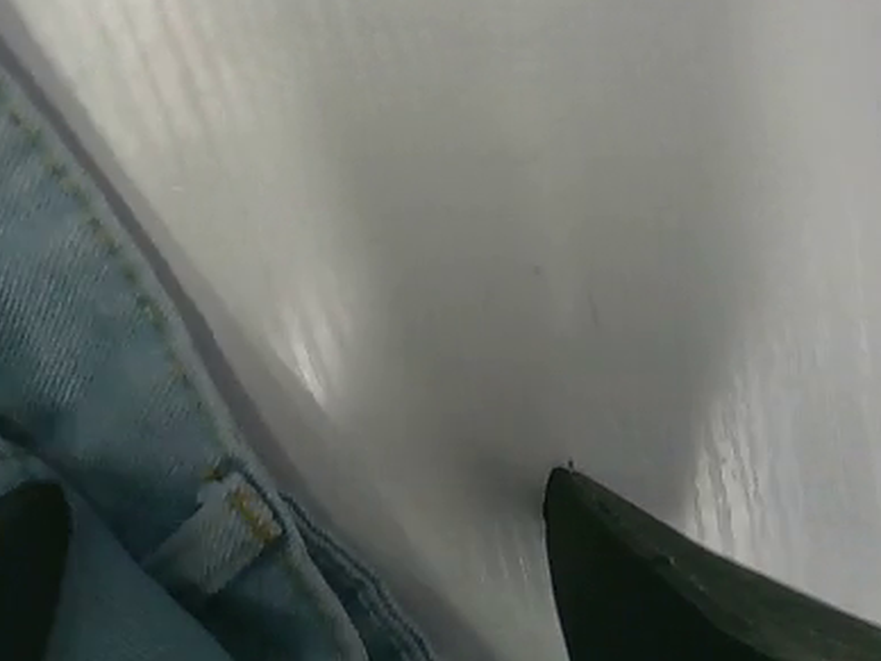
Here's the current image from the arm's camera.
Q: Left or right of the claw is the denim waistband at (14, 330)?
A: left
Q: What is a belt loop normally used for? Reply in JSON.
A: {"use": "holding a belt in place"}
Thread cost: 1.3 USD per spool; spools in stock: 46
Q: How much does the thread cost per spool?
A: 1.3 USD
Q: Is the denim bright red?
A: No, it's light blue.
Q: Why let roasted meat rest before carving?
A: Resting helps the meat keep its juices when it is cut.
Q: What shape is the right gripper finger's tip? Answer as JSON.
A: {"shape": "pointed"}
